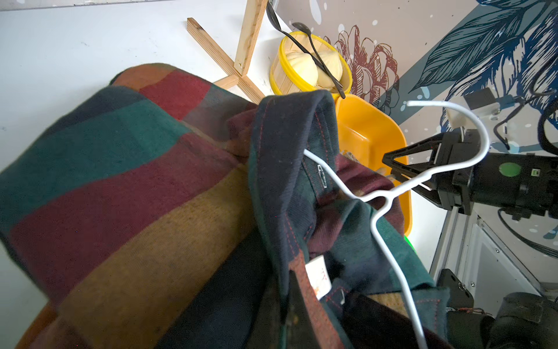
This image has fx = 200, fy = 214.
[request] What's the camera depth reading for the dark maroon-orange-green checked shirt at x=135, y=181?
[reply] Looks like 94 millimeters.
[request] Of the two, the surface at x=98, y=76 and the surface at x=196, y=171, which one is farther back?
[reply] The surface at x=98, y=76, it's more distant.
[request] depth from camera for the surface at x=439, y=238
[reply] Its depth is about 424 millimeters.
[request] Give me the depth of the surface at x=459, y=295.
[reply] It's 353 millimeters away.
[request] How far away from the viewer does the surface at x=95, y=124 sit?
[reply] It's 103 millimeters away.
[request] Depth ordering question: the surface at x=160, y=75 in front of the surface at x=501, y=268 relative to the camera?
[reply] yes
